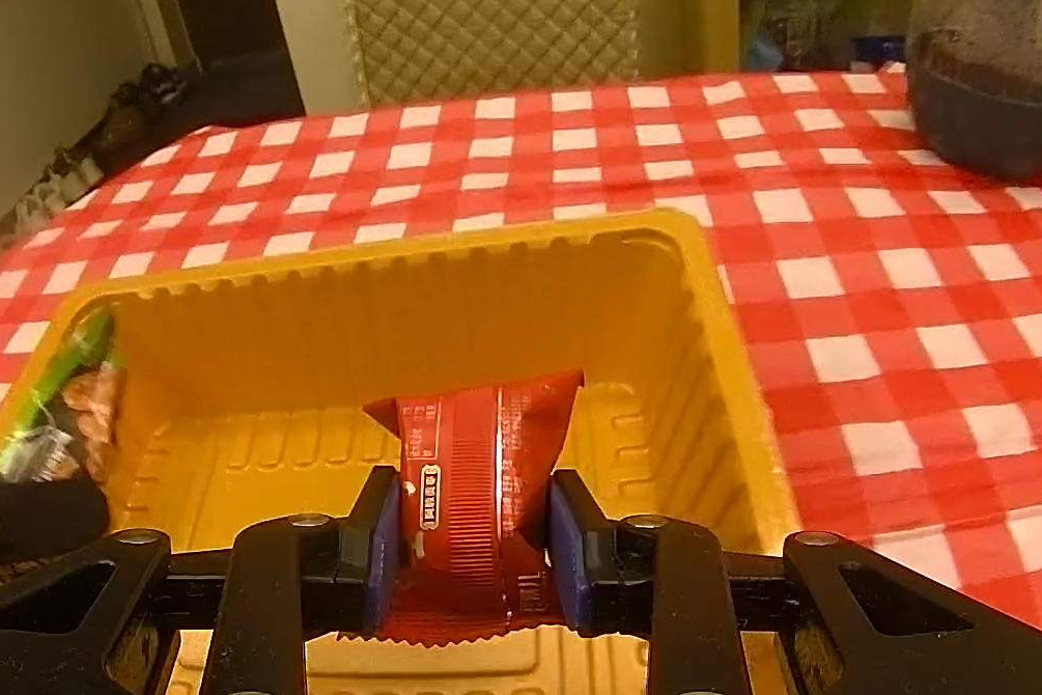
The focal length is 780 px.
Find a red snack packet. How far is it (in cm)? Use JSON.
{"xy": [478, 452], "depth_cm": 12.9}
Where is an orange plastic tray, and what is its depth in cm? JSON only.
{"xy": [254, 368], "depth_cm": 32.4}
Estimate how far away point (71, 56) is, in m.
2.431
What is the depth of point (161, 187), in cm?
54.6
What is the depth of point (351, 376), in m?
0.321
